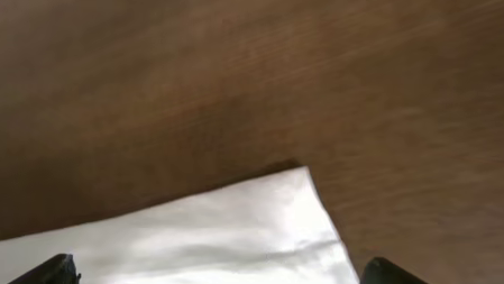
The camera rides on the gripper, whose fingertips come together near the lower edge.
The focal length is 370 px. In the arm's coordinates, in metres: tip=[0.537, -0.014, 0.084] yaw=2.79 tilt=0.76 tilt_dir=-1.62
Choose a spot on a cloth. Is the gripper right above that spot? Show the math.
Cloth: at (218, 267)
Spot straight below the gripper: (269, 262)
Gap right in the image: about -0.026 m
Gap up in the image: about -0.003 m
Image right, in the arm's axes = (cos(yaw), sin(yaw)) = (cos(2.79), sin(2.79)) = (-0.939, 0.344)
Image up, in the arm's axes = (-sin(yaw), cos(yaw)) = (-0.344, -0.939)
Move = gap right * image right + gap up * image up = -0.026 * (-0.939, 0.344) + (-0.003) * (-0.344, -0.939) = (0.025, -0.006) m
Goal = tip + move = (0.537, -0.014) + (0.025, -0.006) = (0.562, -0.020) m
Distance to move = sqrt(0.025^2 + (-0.006)^2) = 0.026 m
Lined up (within 0.02 m)? 0.026 >= 0.02, so no
